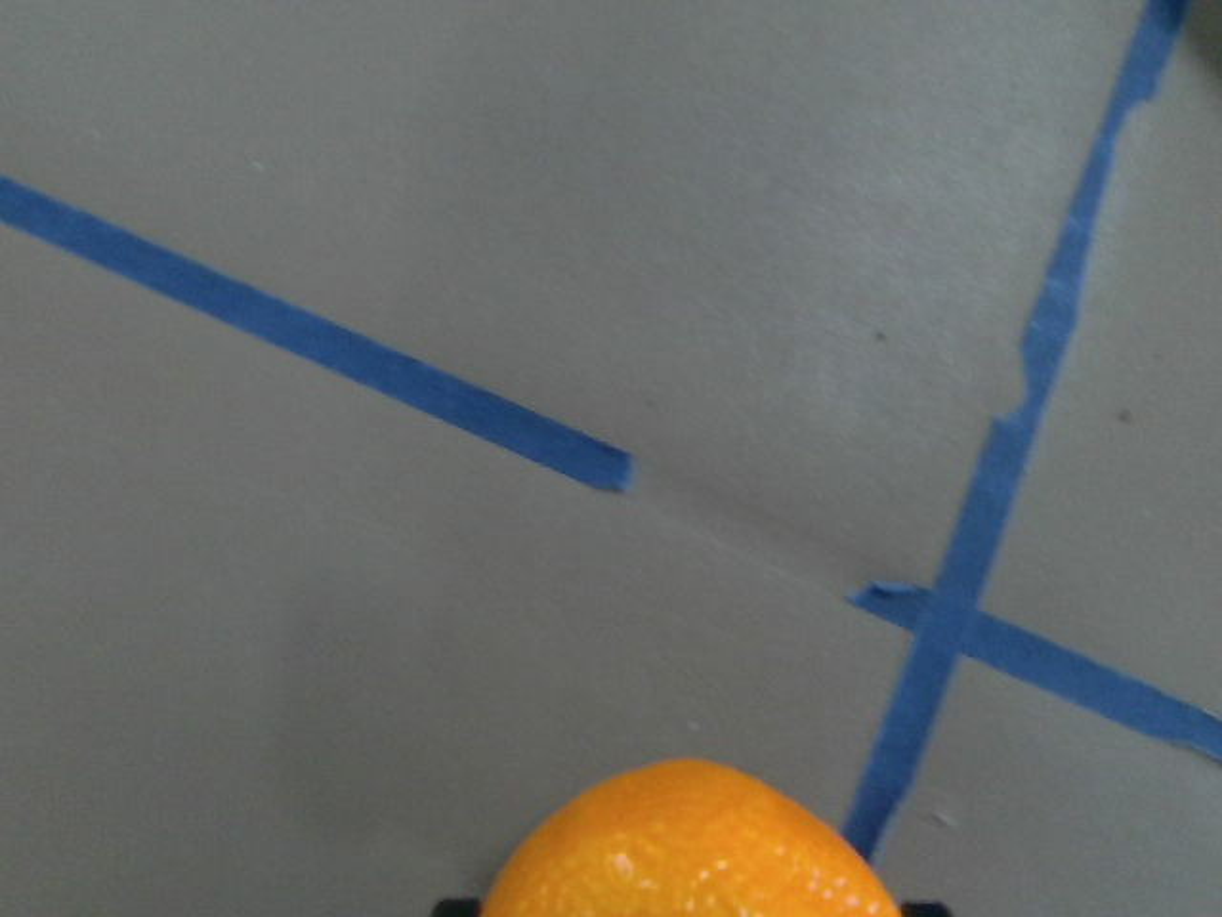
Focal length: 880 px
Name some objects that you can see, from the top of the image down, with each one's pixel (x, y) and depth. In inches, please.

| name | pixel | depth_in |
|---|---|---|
| blue tape | [401, 377] | 7.5 |
| blue tape | [969, 560] | 7.2 |
| blue tape | [1129, 702] | 7.0 |

